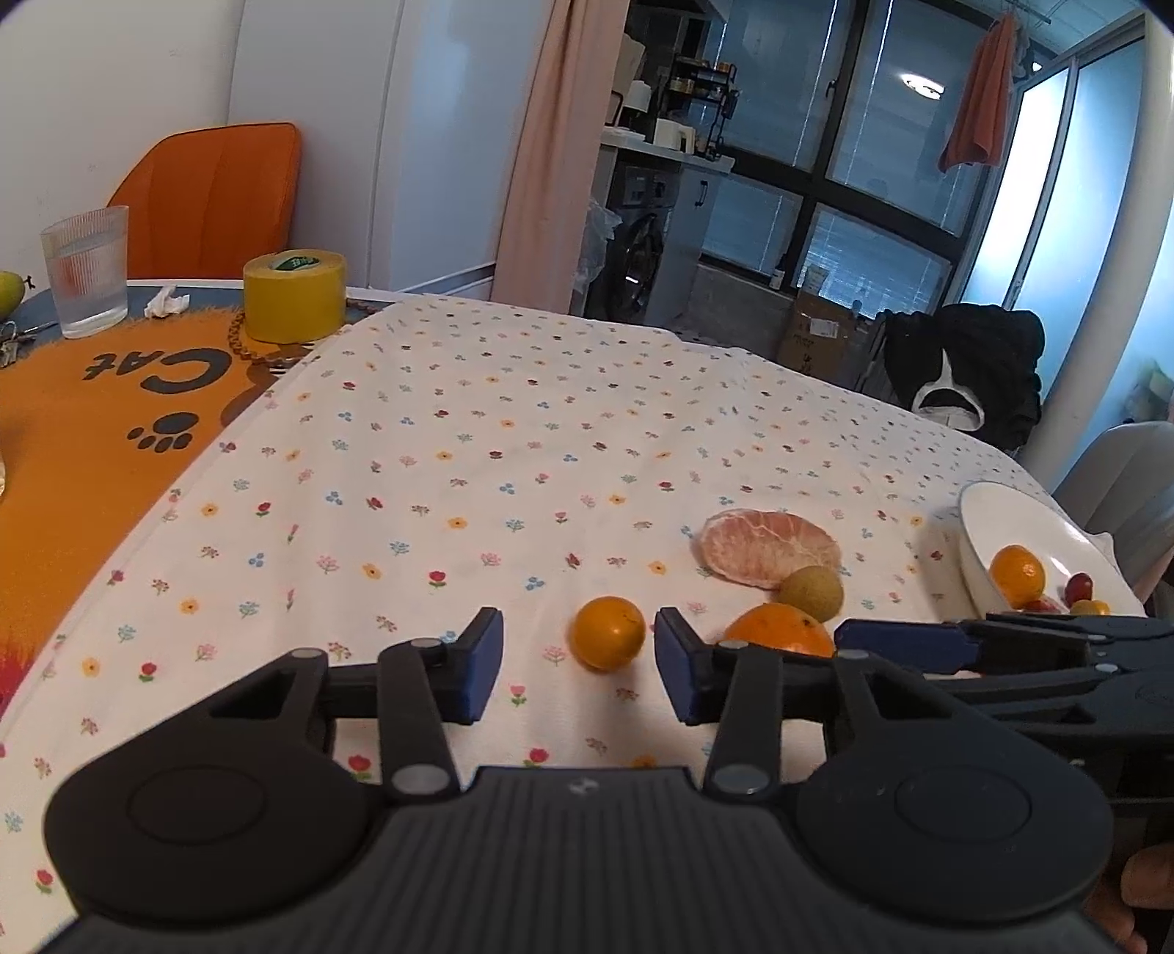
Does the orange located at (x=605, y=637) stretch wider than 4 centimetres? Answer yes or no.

No

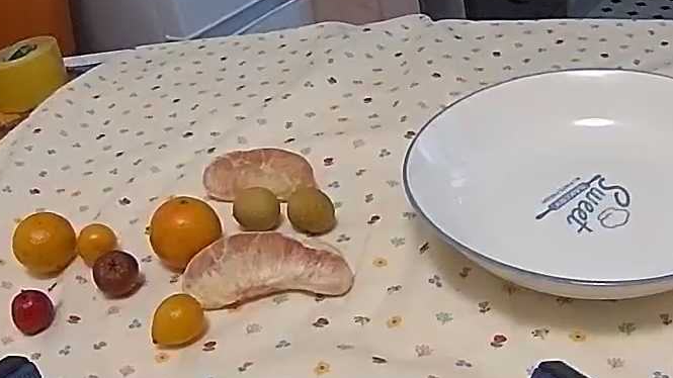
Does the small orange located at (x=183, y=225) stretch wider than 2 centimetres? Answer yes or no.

Yes

